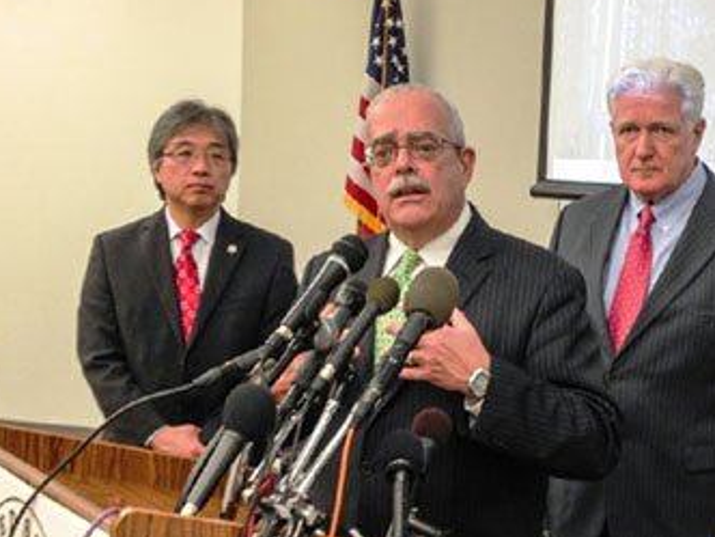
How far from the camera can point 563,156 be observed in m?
3.93

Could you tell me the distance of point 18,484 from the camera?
1.67 metres

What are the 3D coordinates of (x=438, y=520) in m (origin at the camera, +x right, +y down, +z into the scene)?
(0.11, 0.36, 1.79)

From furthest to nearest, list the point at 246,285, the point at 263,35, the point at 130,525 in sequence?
the point at 263,35, the point at 246,285, the point at 130,525

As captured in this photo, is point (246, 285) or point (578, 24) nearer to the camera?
point (246, 285)

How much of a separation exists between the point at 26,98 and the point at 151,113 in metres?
0.68

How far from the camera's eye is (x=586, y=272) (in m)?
2.63

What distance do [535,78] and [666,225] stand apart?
5.77 ft

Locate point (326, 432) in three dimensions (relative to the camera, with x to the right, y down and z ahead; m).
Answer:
(-0.03, 0.17, 1.37)

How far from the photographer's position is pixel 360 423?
1.31 m

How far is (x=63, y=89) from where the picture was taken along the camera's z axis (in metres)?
6.88

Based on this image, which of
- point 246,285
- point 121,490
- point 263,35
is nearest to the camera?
point 121,490

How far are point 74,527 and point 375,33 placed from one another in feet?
11.8

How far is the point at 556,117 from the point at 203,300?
1558mm

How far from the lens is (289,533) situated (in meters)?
1.35

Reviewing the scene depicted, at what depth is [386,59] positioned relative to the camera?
15.9ft

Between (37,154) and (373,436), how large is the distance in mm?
5417

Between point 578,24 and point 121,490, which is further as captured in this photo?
point 578,24

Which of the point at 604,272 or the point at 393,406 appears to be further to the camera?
the point at 604,272

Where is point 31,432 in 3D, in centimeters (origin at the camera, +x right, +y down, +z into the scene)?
(-50, 25, 202)

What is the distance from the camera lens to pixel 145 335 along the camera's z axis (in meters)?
2.83

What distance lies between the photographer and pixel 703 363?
2.42 meters

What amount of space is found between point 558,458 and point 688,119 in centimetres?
101
